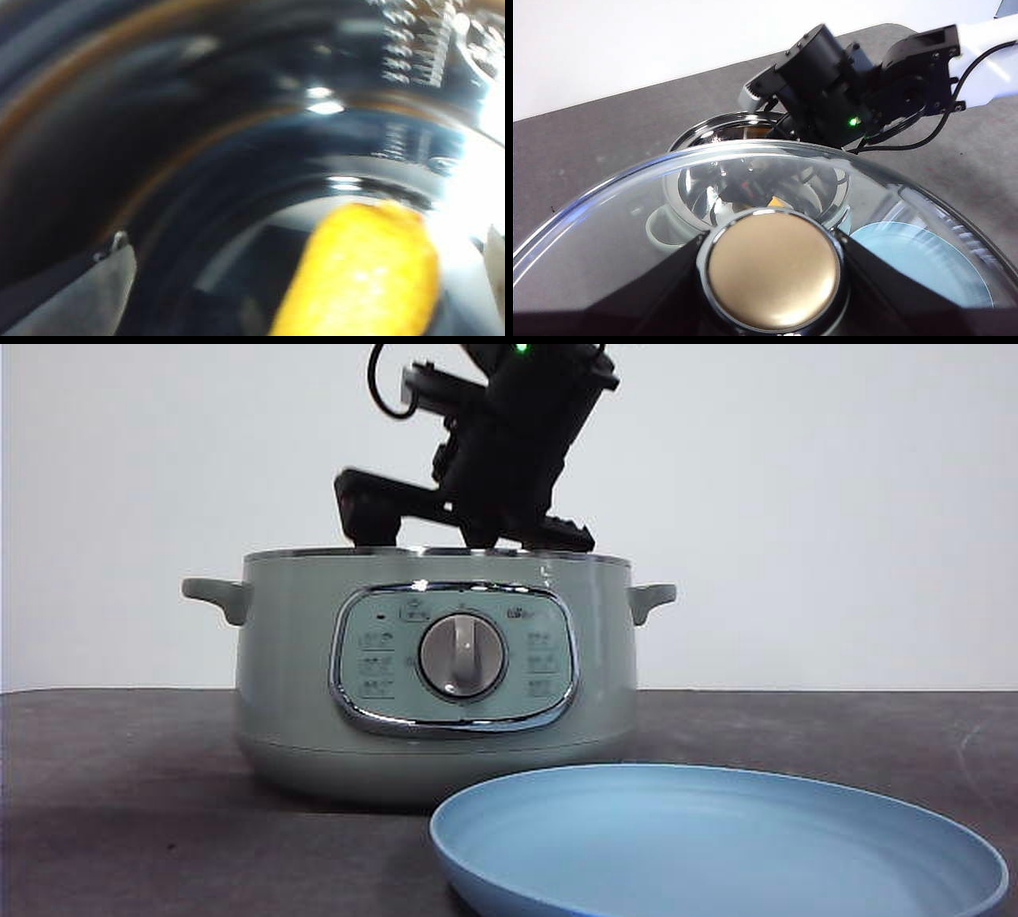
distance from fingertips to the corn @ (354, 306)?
1.6 inches

